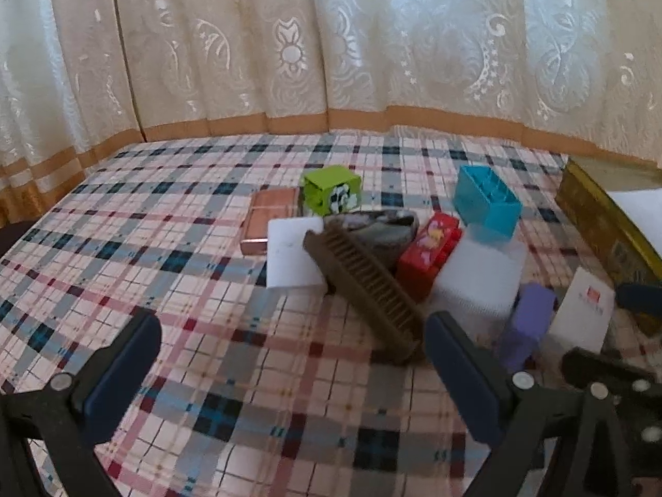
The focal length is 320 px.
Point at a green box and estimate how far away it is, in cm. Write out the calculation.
Location: (330, 188)
Edge pixels: (303, 194), (360, 186)
Span in pixels = sqrt((360 - 303)**2 + (194 - 186)**2) = 58 px
Physical span ~ 4.9 cm
Distance = focal length * physical span / span in pixels = 320 * 4.9 / 58 = 27.0 cm
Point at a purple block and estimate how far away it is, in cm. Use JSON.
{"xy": [528, 323], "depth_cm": 11.6}
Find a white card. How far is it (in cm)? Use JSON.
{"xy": [290, 267], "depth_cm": 19.0}
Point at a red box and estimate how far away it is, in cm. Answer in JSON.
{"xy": [434, 244], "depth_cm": 18.2}
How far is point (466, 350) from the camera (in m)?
0.075
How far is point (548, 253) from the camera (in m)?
0.198
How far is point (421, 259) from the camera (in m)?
0.174
